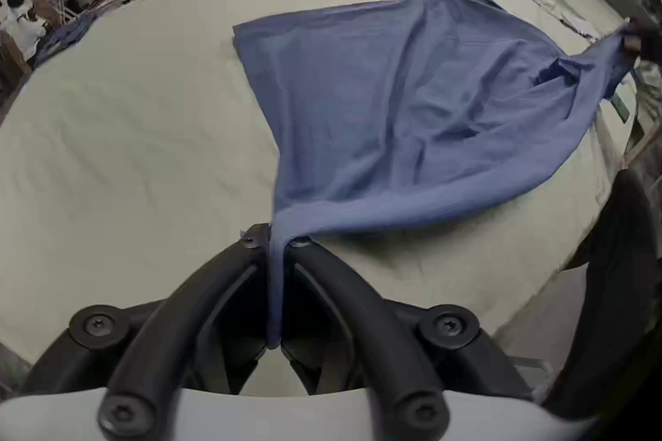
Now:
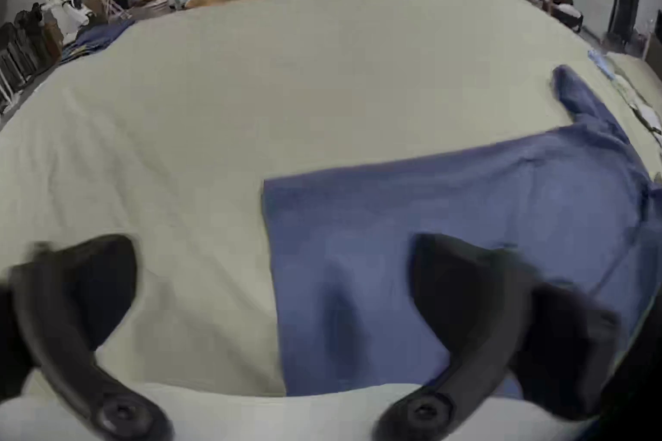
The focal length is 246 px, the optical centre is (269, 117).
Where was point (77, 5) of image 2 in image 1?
[32, 18]
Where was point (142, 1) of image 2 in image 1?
[93, 2]
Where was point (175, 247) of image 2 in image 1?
[171, 133]
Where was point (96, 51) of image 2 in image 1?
[71, 46]
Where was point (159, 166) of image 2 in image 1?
[150, 95]
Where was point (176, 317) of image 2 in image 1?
[177, 172]
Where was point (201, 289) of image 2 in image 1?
[191, 150]
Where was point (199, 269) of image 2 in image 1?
[188, 139]
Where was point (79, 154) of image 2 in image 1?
[84, 111]
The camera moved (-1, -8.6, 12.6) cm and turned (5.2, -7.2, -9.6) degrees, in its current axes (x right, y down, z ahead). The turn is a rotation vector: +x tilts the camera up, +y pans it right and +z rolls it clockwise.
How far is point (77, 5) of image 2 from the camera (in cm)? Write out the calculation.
Match in image 1: (32, 18)
Lens distortion: too large to triangulate
Estimated depth ≈ 247.7 cm
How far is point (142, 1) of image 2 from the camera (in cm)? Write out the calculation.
Match in image 1: (93, 2)
Lens distortion: too large to triangulate
Estimated depth ≈ 467.0 cm
